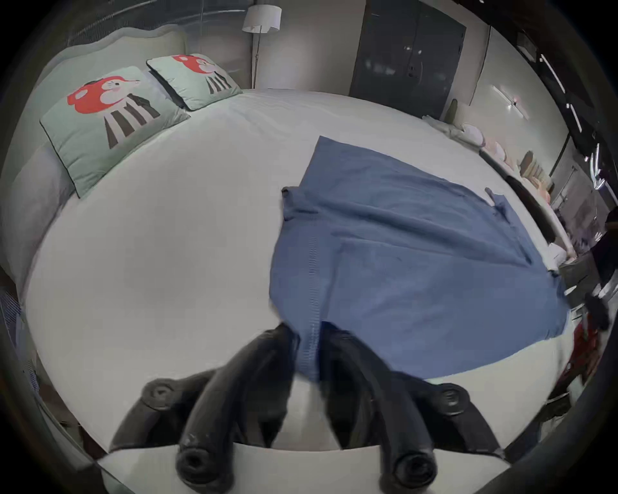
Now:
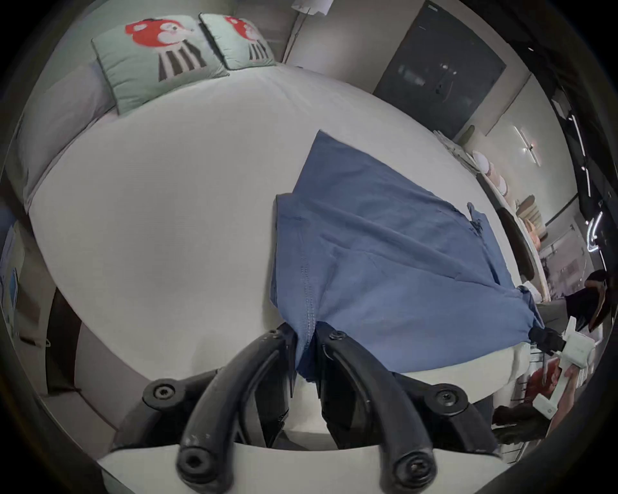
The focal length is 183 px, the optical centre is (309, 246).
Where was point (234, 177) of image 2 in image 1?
[188, 289]
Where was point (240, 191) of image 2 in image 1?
[200, 315]
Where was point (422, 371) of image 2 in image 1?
hidden
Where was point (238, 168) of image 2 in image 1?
[193, 271]
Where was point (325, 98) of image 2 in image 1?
[301, 114]
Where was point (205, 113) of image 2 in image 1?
[156, 178]
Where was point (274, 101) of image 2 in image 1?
[239, 136]
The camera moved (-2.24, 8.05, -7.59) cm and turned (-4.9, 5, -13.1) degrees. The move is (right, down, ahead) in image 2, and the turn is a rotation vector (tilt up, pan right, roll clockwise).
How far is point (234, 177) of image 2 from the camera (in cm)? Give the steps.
Match in image 1: (188, 289)
Lens distortion: too large to triangulate
Estimated depth ≈ 19.0 cm
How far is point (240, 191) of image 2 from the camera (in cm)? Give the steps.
Match in image 1: (200, 315)
Lens distortion: too large to triangulate
Estimated depth ≈ 18.4 cm
